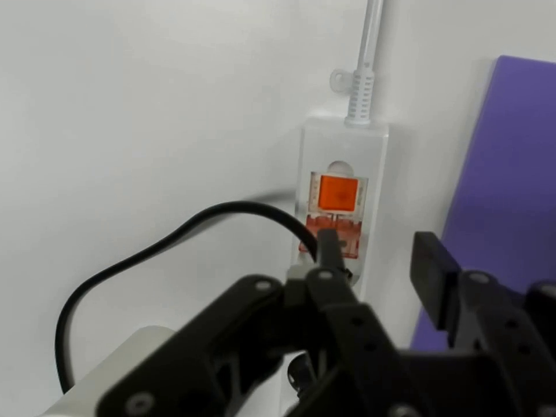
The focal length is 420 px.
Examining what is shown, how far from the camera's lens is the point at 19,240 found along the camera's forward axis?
356mm

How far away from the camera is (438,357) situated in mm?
94

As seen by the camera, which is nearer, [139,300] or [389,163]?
[389,163]

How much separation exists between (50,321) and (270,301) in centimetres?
33.8

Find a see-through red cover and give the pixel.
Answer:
(349, 229)

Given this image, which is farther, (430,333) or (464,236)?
(430,333)

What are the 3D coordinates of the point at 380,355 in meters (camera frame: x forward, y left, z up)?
(0.085, -0.021, -0.030)

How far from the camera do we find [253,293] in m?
0.12

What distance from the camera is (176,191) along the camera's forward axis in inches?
12.19

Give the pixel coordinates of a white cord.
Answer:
[369,41]

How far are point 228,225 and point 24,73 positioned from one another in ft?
0.57

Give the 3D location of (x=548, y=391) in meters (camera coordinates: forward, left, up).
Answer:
(0.072, -0.048, -0.032)

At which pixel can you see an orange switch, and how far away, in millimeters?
(339, 193), 249 millimeters

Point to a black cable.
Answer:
(234, 207)

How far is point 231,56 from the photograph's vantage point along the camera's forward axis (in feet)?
0.88

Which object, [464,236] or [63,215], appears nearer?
[464,236]

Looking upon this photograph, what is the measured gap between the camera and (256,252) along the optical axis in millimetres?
314

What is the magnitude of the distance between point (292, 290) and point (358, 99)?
0.515 ft

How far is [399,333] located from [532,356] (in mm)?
245

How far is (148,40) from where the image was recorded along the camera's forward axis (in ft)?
0.91

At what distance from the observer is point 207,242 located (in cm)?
32.0
